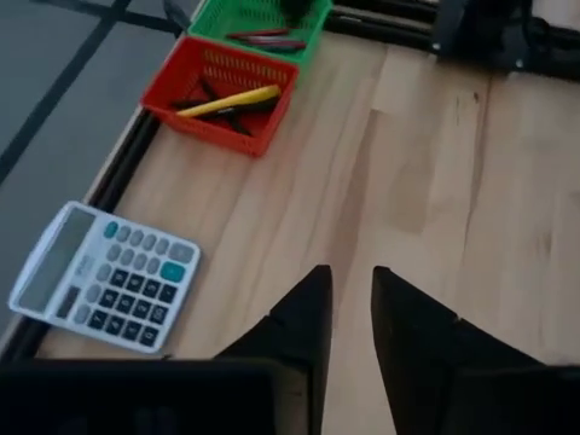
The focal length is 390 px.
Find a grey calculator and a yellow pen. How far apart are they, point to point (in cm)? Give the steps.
Grey calculator: pixel (108, 272), depth ~ 38.8 cm
Yellow pen: pixel (255, 96), depth ~ 46.8 cm
Offset across the image ~ 24.1 cm
Depth offset = 46.8 - 38.8 = 8.0 cm
Distance = sqrt(offset across the image**2 + depth offset**2) = sqrt(24.1**2 + 8.0**2) = 25.4 cm
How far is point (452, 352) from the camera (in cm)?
6.2
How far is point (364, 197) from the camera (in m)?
0.45
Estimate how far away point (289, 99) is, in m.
0.47
